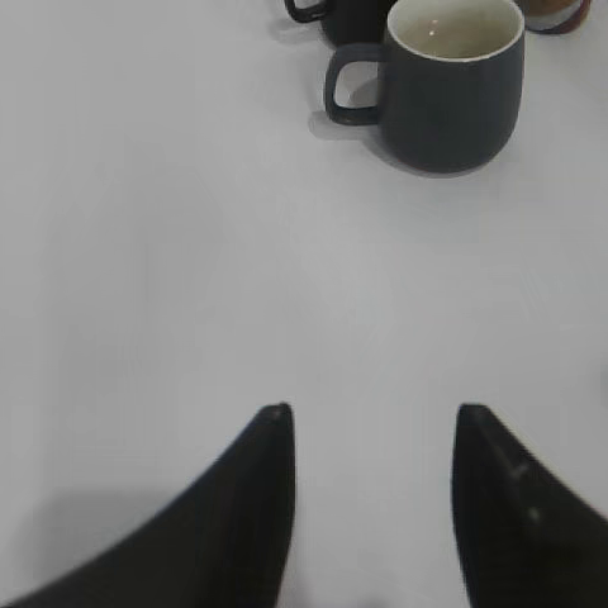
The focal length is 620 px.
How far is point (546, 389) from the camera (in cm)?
30.3
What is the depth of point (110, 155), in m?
0.415
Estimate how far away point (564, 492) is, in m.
0.087
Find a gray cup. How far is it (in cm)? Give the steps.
Location: (449, 82)
Edge pixels: (324, 86), (521, 86)
Size in pixels = 521 − 324 = 197 px
True size ≈ 11.8 cm
Depth = focal length × true size / size in pixels = 620 × 11.8 / 197 = 37.1 cm
